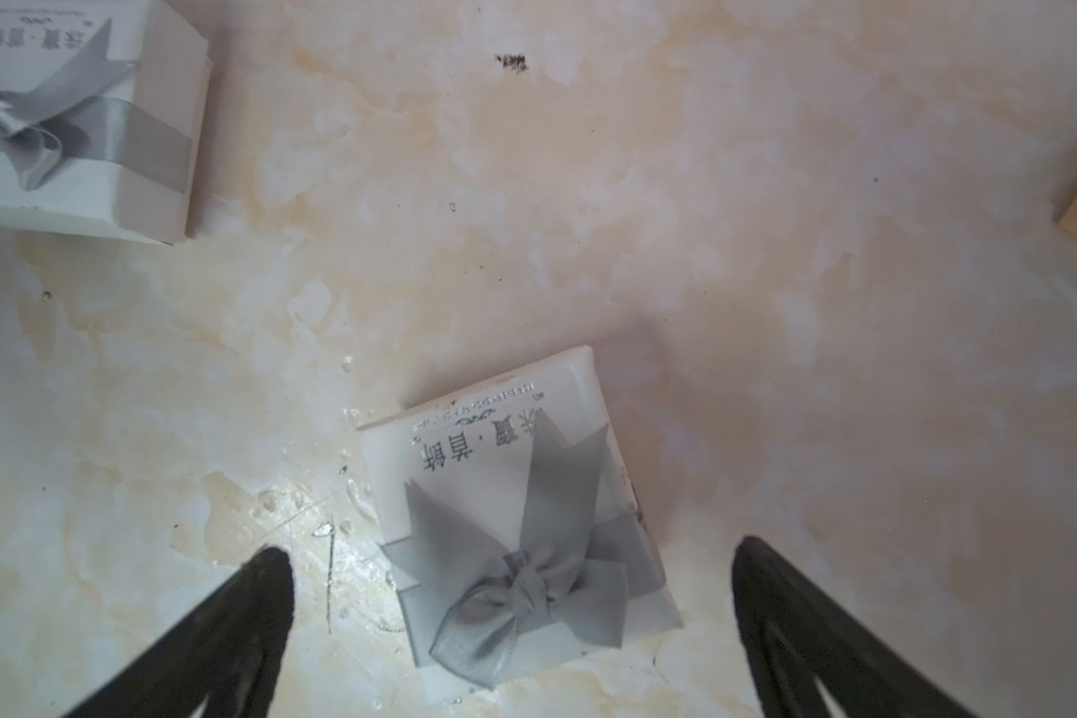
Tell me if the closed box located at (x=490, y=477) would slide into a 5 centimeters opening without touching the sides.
no

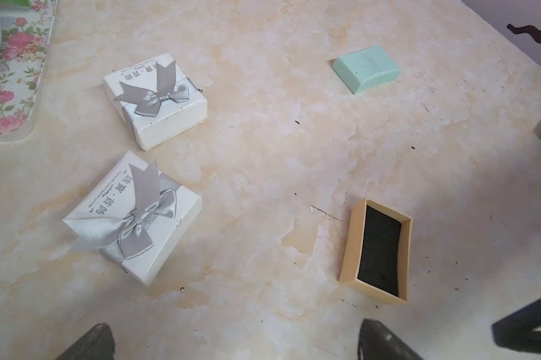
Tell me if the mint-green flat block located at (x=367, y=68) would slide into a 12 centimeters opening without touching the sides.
yes

